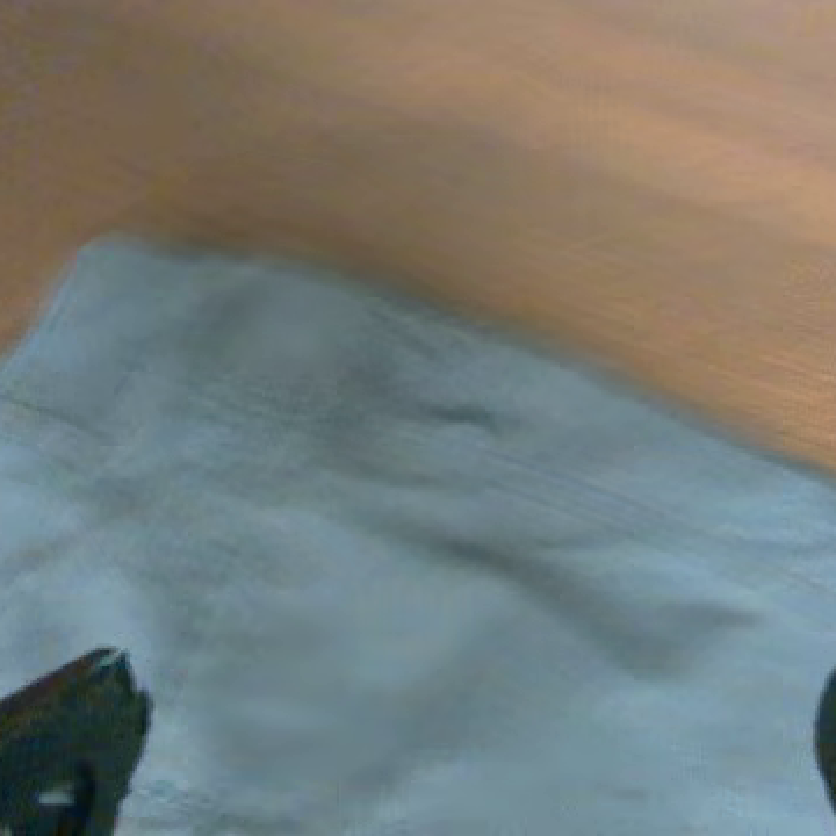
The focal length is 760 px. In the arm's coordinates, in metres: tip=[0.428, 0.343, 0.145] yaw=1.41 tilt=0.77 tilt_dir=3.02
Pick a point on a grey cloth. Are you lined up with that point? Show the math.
Grey cloth: pixel (488, 604)
Spot straight below the gripper: (495, 687)
Gap right in the image ≈ -0.002 m
Gap up in the image ≈ 0.026 m
Image right, in the arm's axes = (cos(yaw), sin(yaw)) = (cos(1.41), sin(1.41)) = (0.160, 0.987)
Image up, in the arm's axes = (-sin(yaw), cos(yaw)) = (-0.987, 0.160)
Move = gap right × image right + gap up × image up = -0.002 × (0.160, 0.987) + 0.026 × (-0.987, 0.160) = (-0.026, 0.002) m
Target = tip + move = (0.428, 0.343) + (-0.026, 0.002) = (0.402, 0.345) m
Length of the move = √((-0.026)² + 0.002²) = 0.026 m
Lined up (within 0.02 m)? 0.026 ≥ 0.02, so no
